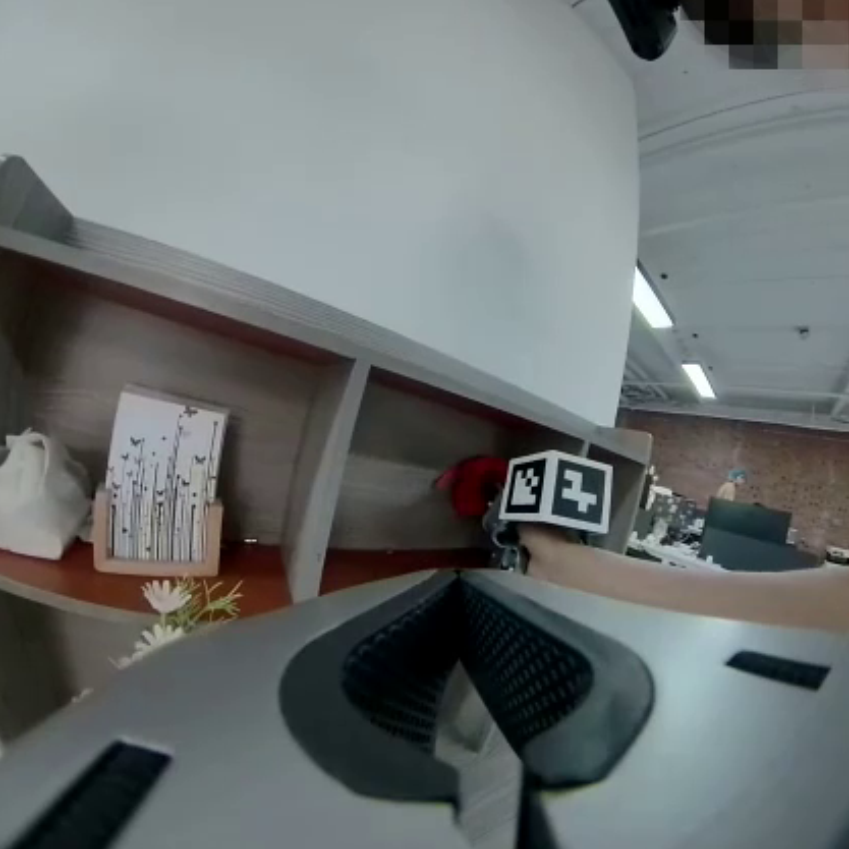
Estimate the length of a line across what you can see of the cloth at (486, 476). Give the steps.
Physical span: about 9.6 cm
Endpoints: (451, 501), (506, 463)
Apparent span = sqrt((506 - 451)^2 + (501 - 463)^2) = 67 px
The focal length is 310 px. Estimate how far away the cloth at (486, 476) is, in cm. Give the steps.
Distance = focal length * physical span / apparent span = 310 * 9.6 / 67 = 44.4 cm
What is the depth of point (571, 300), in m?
0.573
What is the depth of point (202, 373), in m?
0.236
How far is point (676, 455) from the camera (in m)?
5.139
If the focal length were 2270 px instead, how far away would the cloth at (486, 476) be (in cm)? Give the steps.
Distance = focal length * physical span / apparent span = 2270 * 9.6 / 67 = 325.3 cm
